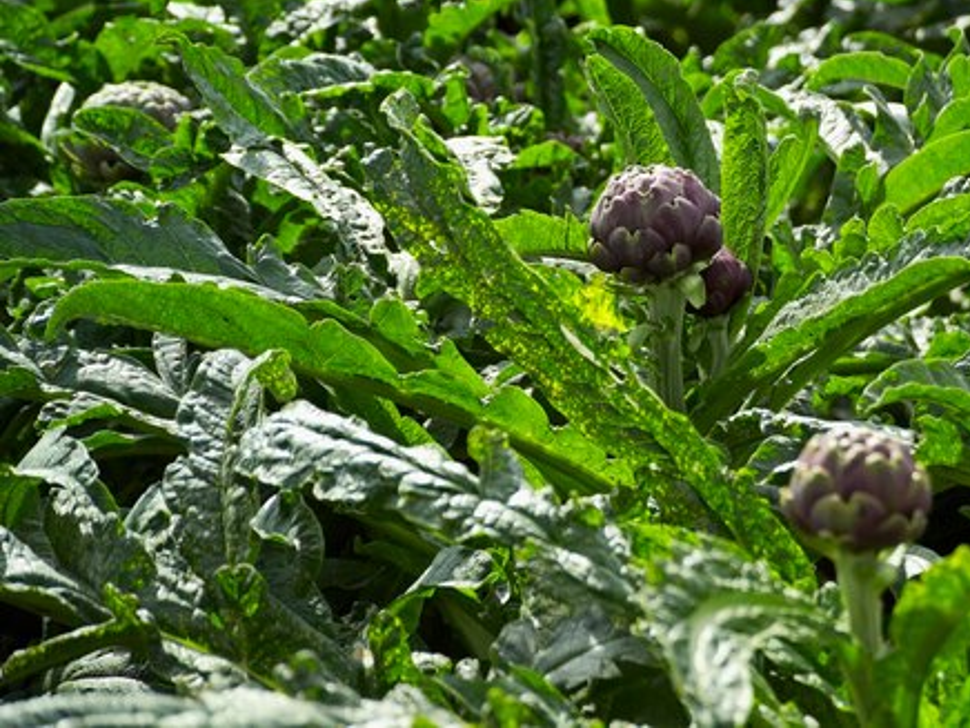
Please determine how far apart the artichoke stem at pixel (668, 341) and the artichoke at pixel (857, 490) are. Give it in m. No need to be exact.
0.4
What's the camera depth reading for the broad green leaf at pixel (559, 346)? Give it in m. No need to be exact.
2.1
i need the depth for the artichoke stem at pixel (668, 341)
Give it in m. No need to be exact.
2.2
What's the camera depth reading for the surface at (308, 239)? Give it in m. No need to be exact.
2.7
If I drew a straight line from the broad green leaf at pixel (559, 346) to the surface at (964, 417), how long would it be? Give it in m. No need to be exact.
0.3
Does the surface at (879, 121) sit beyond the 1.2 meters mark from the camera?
Yes
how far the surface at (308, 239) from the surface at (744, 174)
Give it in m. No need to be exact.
0.6
